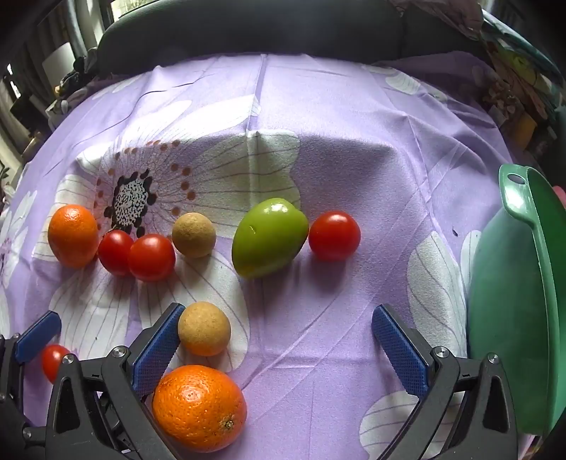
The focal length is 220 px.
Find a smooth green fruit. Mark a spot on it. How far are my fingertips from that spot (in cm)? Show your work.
Where the fingertips would meet: pixel (284, 303), depth ~ 12.9 cm
Smooth green fruit: pixel (272, 234), depth ~ 9.9 cm
Forward = object depth - fingertip depth = 9.9 - 12.9 = -3.0 cm
Right of the fingertips ~ -0.6 cm
Down from the fingertips ~ -4.1 cm
Total distance = sqrt(forward**2 + right**2 + down**2) = sqrt((-3.0)**2 + (-0.6)**2 + (-4.1)**2) = 5.1 cm
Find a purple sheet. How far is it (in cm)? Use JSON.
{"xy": [384, 146], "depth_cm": 12.7}
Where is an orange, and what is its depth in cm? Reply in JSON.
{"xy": [199, 406], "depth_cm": 6.2}
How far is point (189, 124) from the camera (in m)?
0.140
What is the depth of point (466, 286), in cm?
10.7
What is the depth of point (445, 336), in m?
0.073
